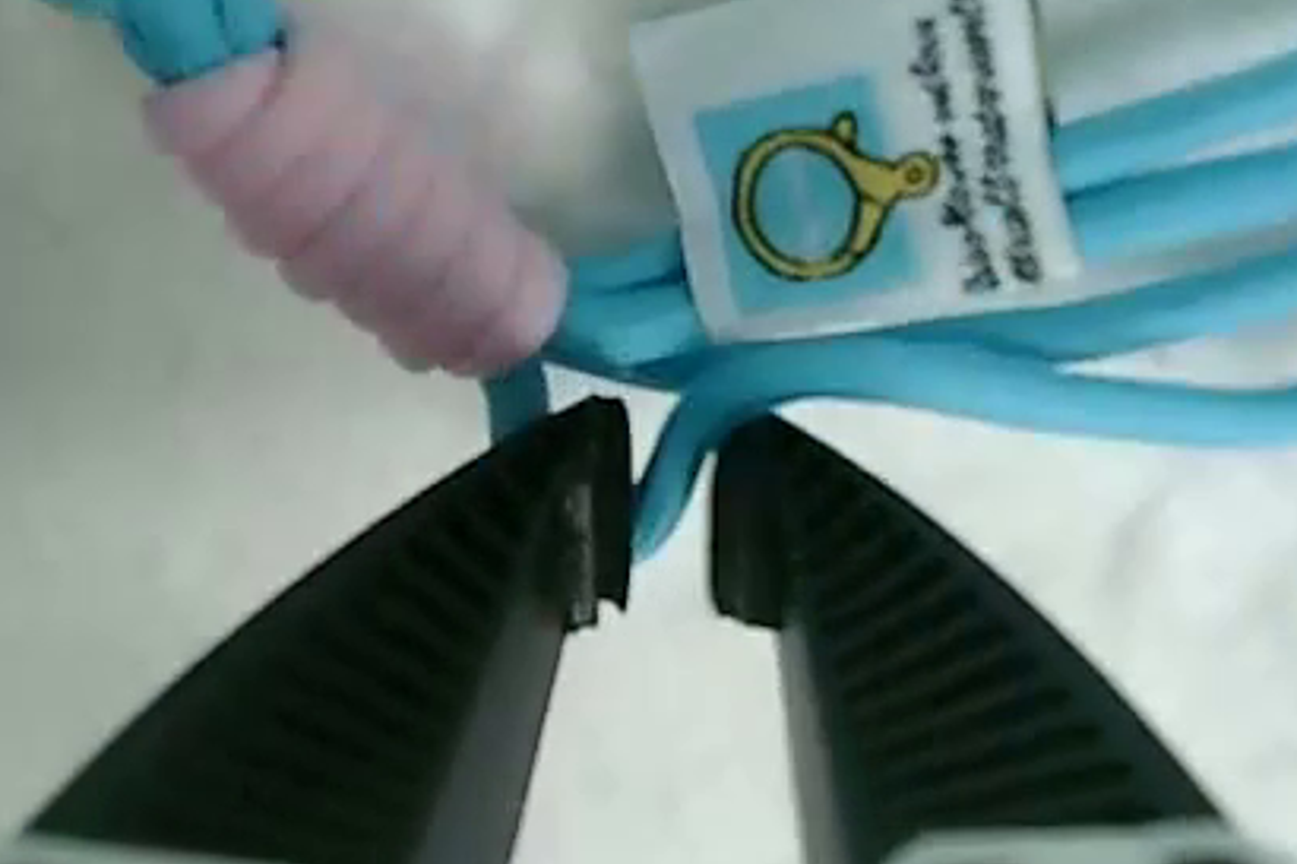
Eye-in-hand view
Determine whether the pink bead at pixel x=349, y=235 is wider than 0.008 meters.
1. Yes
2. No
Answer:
1. Yes
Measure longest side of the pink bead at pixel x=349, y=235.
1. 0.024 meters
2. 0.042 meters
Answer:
2. 0.042 meters
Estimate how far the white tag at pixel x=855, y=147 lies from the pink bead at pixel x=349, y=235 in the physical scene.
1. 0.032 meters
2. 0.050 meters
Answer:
2. 0.050 meters
